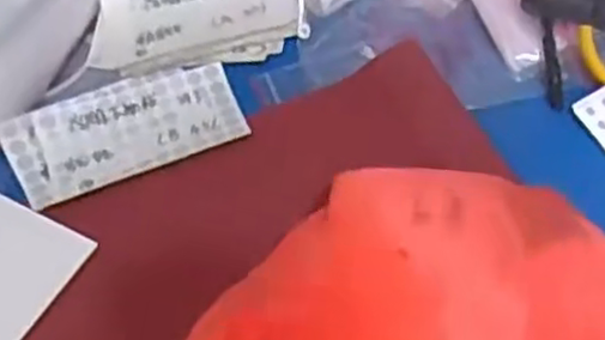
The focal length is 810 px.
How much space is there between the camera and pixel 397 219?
1.276 feet

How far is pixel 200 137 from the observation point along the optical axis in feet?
1.755

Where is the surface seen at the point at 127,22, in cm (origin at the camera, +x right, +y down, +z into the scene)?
(-12.2, -10.4, 59.4)

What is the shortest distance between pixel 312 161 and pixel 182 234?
0.089 meters

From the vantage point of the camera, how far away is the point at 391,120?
20.10 inches

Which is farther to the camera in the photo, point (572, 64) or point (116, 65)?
point (116, 65)

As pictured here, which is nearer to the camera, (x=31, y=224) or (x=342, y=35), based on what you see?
(x=31, y=224)

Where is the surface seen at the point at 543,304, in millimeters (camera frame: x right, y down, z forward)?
(106, 60, 347)

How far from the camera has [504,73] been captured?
53.0cm

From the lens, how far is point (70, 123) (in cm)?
54.9

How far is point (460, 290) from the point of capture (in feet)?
1.162

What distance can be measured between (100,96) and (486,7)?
267 millimetres

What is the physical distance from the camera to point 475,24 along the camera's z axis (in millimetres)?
556

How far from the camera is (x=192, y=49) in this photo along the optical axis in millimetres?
582

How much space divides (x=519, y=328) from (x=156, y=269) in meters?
0.222

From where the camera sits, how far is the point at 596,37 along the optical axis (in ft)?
1.724

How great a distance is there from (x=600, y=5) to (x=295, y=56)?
0.207 metres

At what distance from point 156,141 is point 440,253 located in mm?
240

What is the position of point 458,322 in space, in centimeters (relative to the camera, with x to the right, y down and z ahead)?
(6.7, 6.5, 33.9)

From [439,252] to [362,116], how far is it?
0.163 metres
